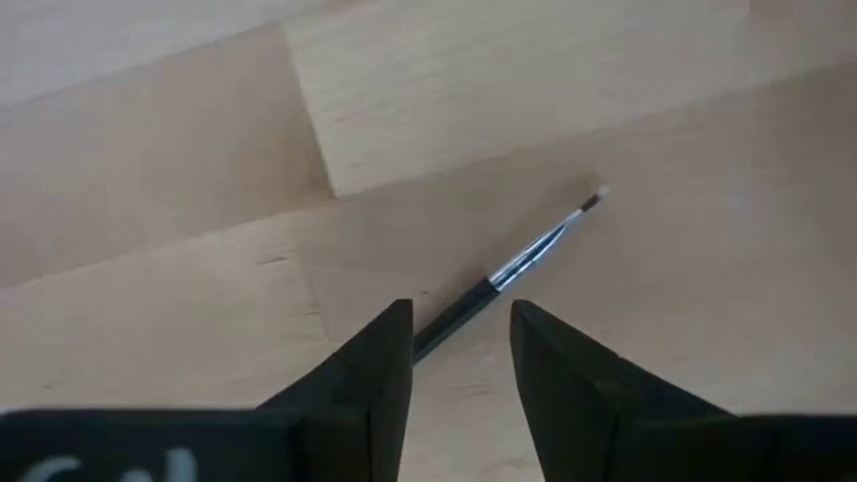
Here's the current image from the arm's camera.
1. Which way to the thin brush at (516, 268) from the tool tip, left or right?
My answer: right.
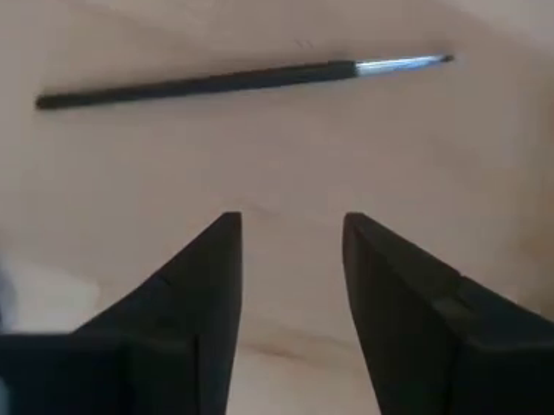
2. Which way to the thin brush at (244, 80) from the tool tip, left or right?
My answer: left.
